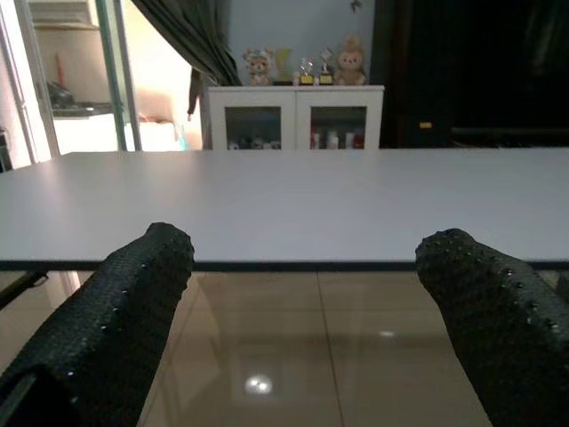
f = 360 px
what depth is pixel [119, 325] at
6.3 cm

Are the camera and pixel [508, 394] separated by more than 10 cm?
No

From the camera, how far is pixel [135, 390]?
6.9 cm

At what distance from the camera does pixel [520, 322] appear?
6.6 cm

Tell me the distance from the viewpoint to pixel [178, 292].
9.4 cm

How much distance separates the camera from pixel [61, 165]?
88.9 cm

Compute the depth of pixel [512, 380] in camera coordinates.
6.7 cm

